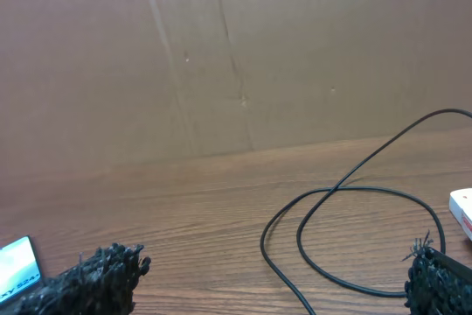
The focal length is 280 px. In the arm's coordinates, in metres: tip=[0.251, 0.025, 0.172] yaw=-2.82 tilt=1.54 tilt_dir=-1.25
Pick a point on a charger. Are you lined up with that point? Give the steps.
Charger: pixel (350, 227)
Going straight down, the gripper lands: below the image
Gap right in the image ≈ 0.063 m
Gap up in the image ≈ 0.227 m
Image right, in the arm's axes = (cos(yaw), sin(yaw)) = (cos(-2.82), sin(-2.82)) = (-0.949, -0.316)
Image up, in the arm's axes = (-sin(yaw), cos(yaw)) = (0.316, -0.949)
Move = gap right × image right + gap up × image up = 0.063 × (-0.949, -0.316) + 0.227 × (0.316, -0.949) = (0.012, -0.235) m
Target = tip + move = (0.251, 0.025) + (0.012, -0.235) = (0.263, -0.210) m
Length of the move = √(0.012² + (-0.235)²) = 0.235 m
Lined up (within 0.02 m)? 0.235 ≥ 0.02, so no
